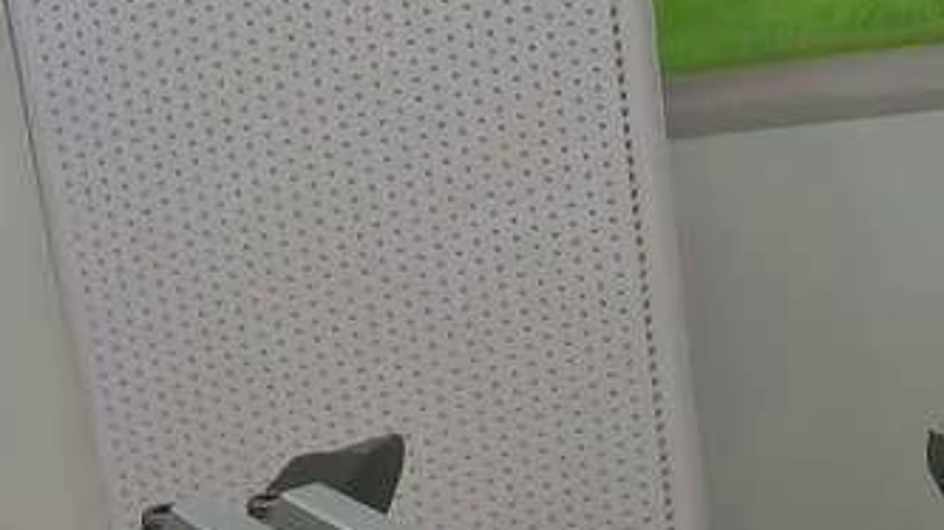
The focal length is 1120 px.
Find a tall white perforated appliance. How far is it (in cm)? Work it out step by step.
Position in the image: (338, 49)
Edge pixels: (50, 220), (661, 150)
Apparent span = √((661 − 50)² + (220 − 150)²) = 615 px
True span ≈ 54.2 cm
Distance = focal length × true span / apparent span = 1120 × 54.2 / 615 = 98.7 cm
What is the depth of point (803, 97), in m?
1.445
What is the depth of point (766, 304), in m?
1.497
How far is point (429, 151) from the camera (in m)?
0.945
